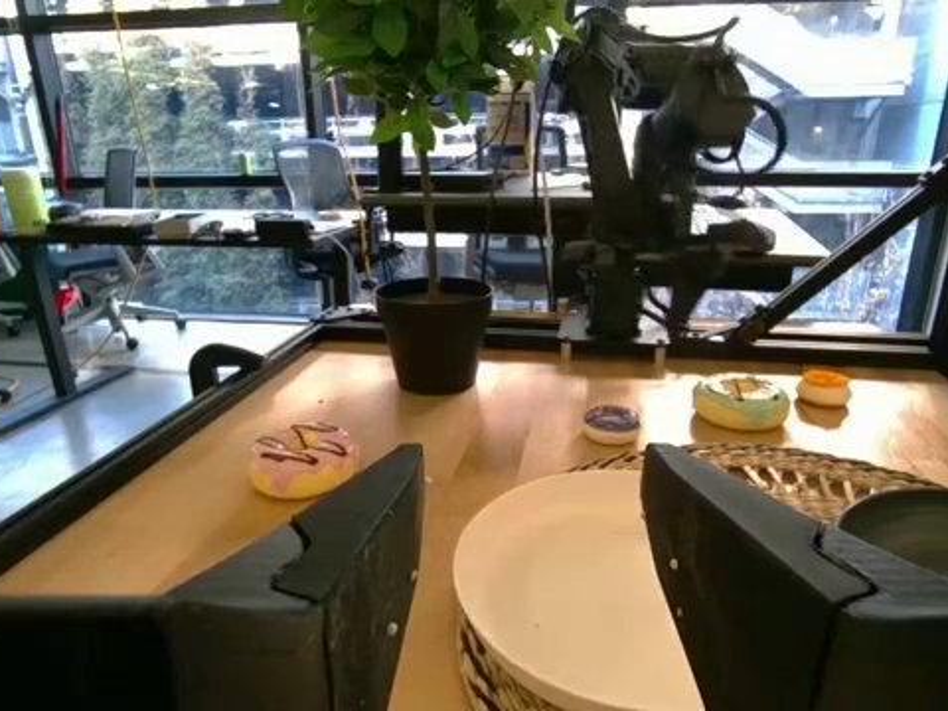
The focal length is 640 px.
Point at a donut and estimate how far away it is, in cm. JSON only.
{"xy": [307, 455], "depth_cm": 43.8}
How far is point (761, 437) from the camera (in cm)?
51.8
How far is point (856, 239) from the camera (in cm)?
66.1
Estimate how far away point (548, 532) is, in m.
0.370
